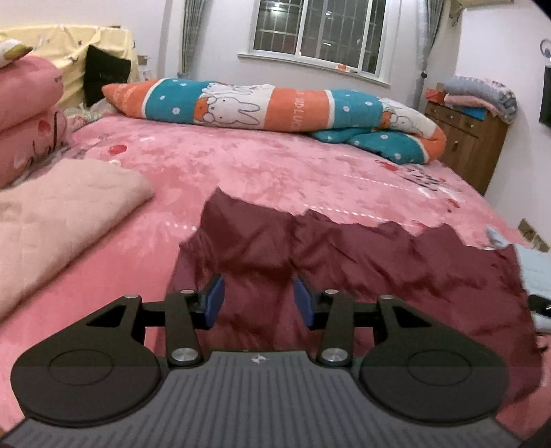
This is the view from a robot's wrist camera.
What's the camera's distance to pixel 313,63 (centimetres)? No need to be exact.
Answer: Close to 192 cm.
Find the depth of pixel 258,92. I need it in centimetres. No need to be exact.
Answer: 85 cm or so.
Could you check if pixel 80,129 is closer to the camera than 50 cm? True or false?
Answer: False
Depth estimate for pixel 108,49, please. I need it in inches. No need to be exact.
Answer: Pixel 108,49 sits about 40 in away.
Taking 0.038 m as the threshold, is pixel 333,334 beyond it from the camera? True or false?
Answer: True
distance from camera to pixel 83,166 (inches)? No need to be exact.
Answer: Roughly 15 in from the viewpoint.
